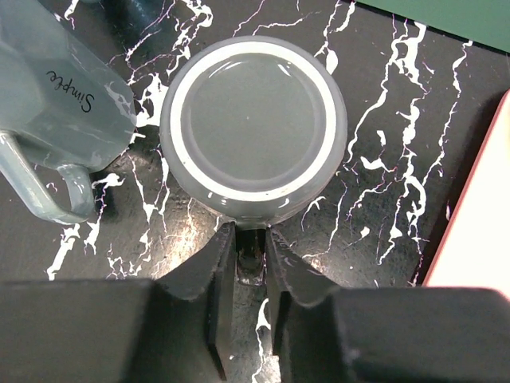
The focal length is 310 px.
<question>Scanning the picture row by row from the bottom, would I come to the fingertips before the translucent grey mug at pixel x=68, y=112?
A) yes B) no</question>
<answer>A</answer>
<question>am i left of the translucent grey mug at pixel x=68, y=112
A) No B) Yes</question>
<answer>A</answer>
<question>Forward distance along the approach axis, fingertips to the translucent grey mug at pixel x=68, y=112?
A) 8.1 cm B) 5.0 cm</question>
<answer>B</answer>
